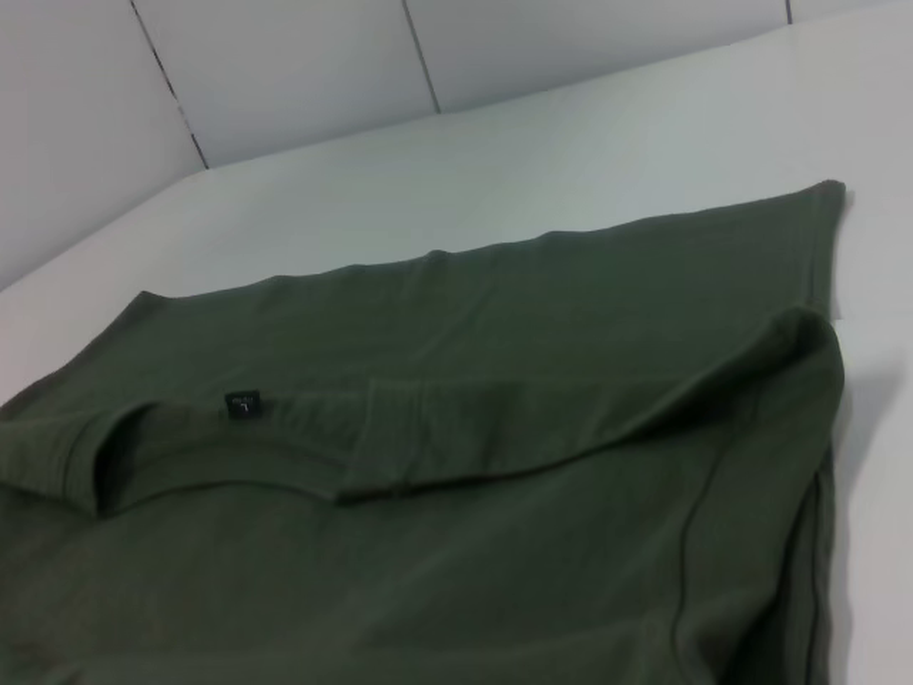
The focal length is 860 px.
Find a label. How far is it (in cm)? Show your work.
Position in the image: (244, 406)
Edges: (225, 407), (262, 402)
Size in the image = sqrt((262 - 225)**2 + (407 - 402)**2) = 37 px
Physical size ~ 1.7 cm
Distance = focal length * physical size / size in the image = 860 * 1.7 / 37 = 39.5 cm
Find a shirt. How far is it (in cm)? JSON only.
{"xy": [471, 571], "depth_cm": 29.9}
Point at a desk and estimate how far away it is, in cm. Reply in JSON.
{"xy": [571, 157], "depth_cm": 71.5}
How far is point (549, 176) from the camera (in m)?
0.685
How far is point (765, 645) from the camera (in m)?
0.237
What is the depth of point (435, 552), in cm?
31.4
